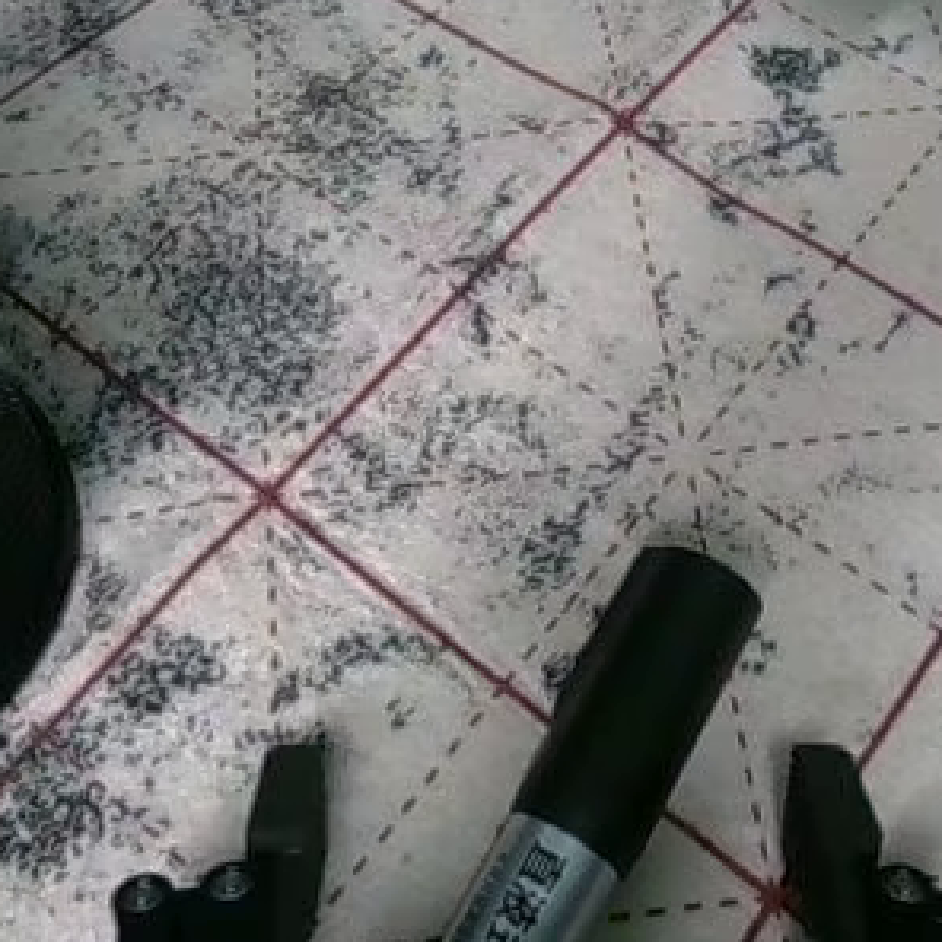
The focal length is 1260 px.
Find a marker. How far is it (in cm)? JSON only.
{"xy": [650, 676], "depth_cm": 17.7}
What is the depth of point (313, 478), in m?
0.208
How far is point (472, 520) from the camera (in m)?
0.205
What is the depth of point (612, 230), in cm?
23.2
